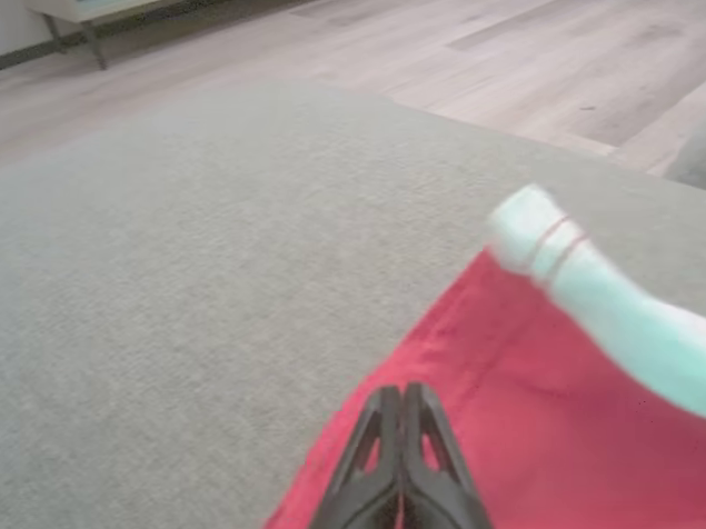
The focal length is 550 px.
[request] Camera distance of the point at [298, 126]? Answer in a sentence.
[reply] Looking through the camera, the point at [298, 126] is about 0.425 meters away.
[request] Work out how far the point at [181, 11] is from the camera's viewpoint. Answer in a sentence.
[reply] The point at [181, 11] lies at roughly 2.340 meters from the camera.
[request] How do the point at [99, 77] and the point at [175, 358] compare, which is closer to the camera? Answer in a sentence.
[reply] Comparing how far the point at [99, 77] and the point at [175, 358] are from the camera, the nearer is the point at [175, 358].
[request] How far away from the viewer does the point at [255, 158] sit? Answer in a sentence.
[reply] In this image, the depth of the point at [255, 158] is roughly 0.381 meters.
